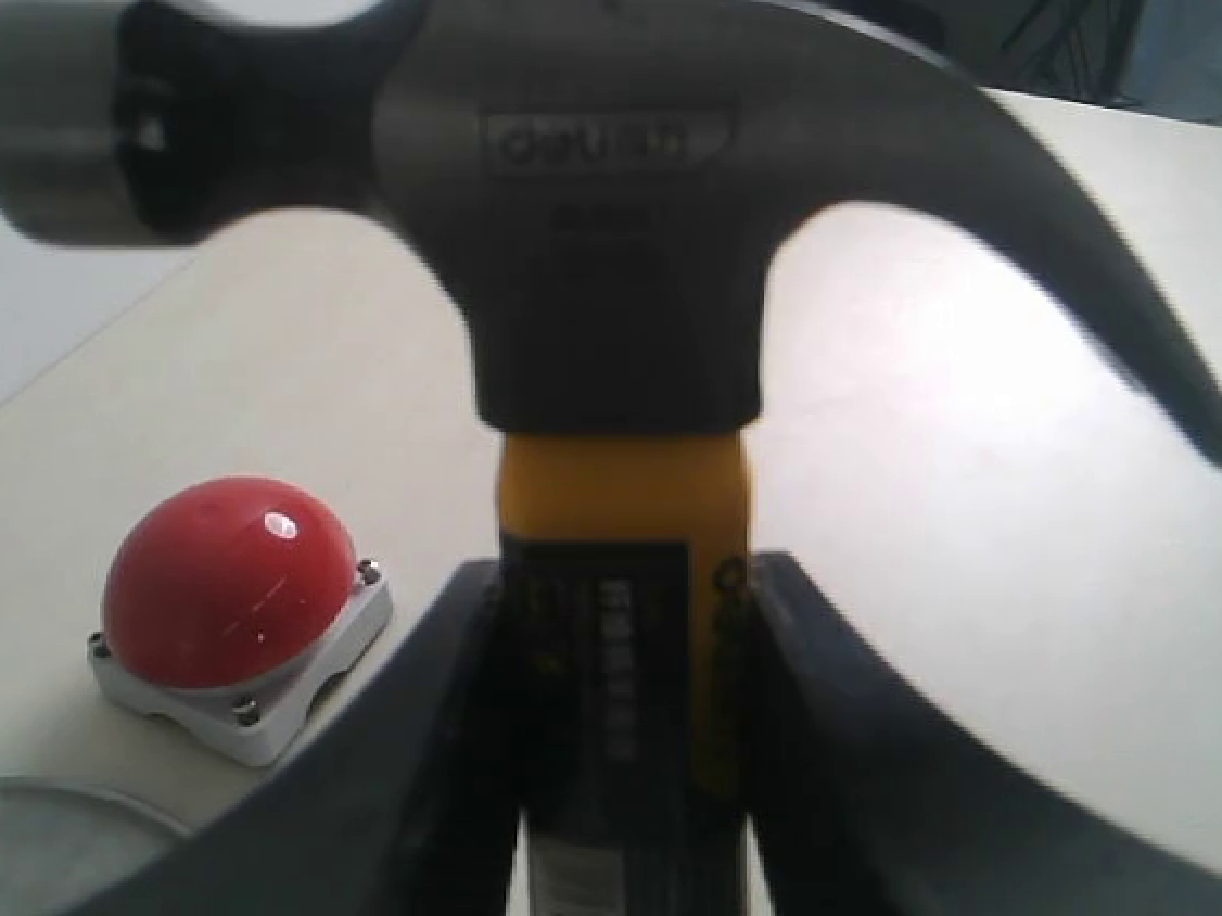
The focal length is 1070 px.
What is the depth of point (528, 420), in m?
0.089
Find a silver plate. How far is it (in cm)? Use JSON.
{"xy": [7, 845], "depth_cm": 36.0}
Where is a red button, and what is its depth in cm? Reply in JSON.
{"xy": [233, 574], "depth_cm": 37.5}
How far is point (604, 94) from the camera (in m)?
0.077
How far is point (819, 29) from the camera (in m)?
0.080
